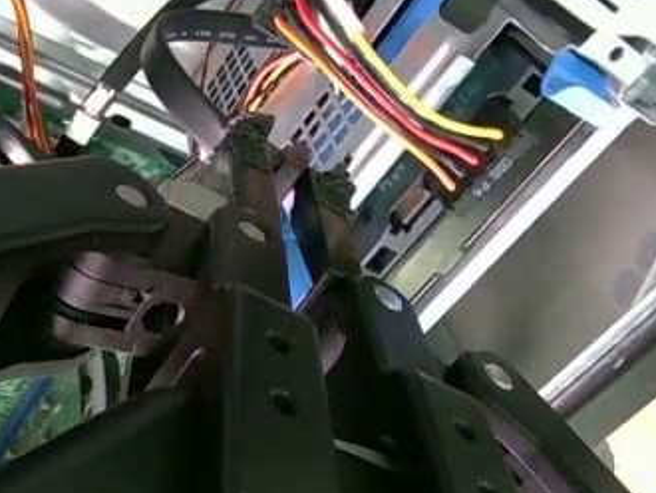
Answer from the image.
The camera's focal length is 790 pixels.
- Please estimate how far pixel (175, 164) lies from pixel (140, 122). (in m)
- 0.025m
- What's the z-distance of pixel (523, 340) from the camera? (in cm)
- 26.7cm
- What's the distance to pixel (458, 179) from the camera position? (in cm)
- 18.1cm
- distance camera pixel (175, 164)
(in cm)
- 33.4cm
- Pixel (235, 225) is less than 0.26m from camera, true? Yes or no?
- yes
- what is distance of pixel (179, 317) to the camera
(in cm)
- 11.3cm
